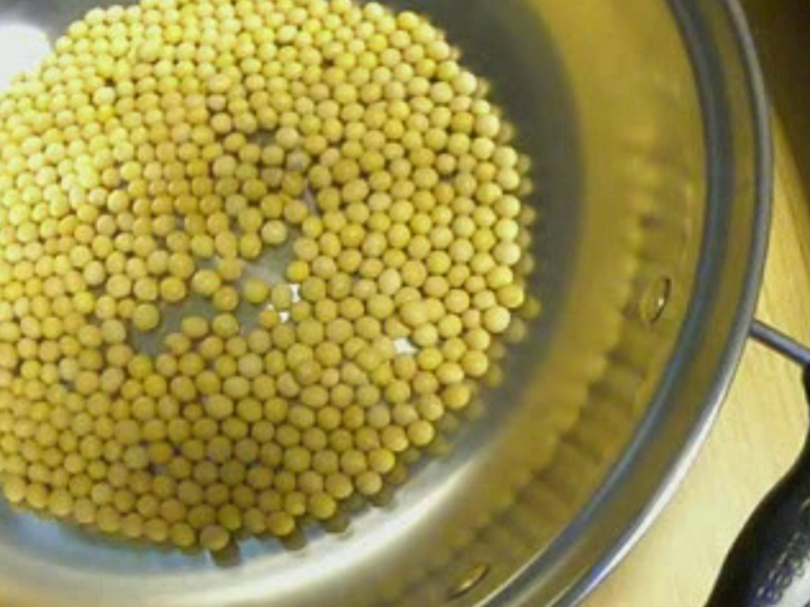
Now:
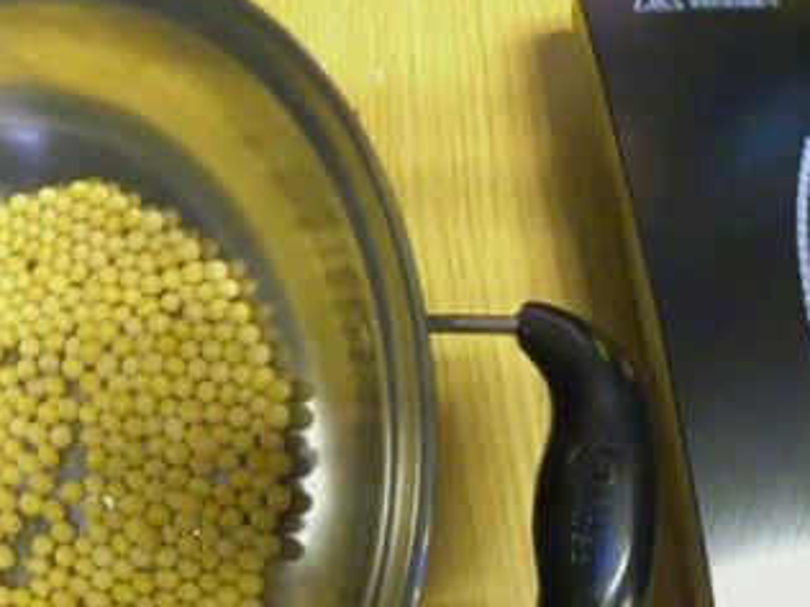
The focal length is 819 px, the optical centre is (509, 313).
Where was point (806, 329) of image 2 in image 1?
out of view
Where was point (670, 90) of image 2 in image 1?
out of view
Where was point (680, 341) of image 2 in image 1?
out of view
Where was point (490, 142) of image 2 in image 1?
out of view
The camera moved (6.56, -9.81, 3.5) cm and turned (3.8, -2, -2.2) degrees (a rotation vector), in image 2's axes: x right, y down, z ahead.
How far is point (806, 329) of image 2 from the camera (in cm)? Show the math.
Same point in image 1: out of view, so can't triangulate
Estimated depth ≈ 16.4 cm
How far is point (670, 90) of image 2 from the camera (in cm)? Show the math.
Same point in image 1: out of view, so can't triangulate
Estimated depth ≈ 18.6 cm
